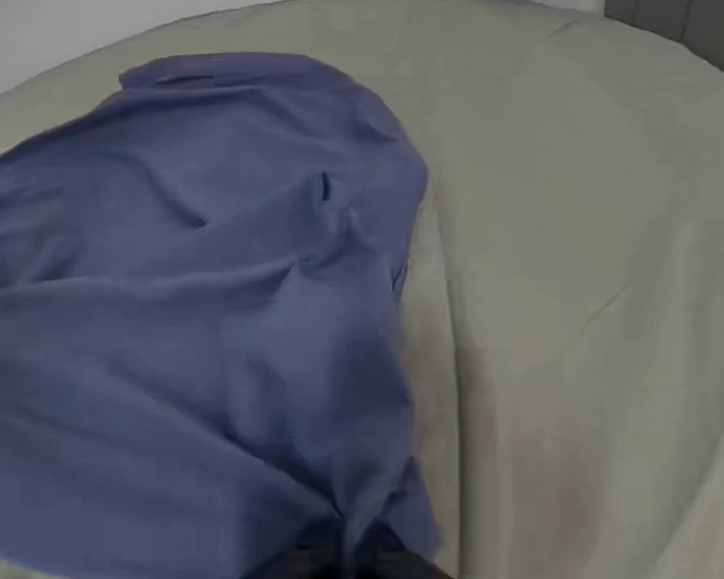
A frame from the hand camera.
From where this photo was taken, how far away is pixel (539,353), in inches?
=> 5.8
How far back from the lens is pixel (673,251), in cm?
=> 18.1
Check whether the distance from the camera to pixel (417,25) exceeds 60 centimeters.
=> No.
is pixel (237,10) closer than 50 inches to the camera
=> Yes.
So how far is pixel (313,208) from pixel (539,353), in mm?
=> 117
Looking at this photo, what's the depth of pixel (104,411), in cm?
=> 13.2
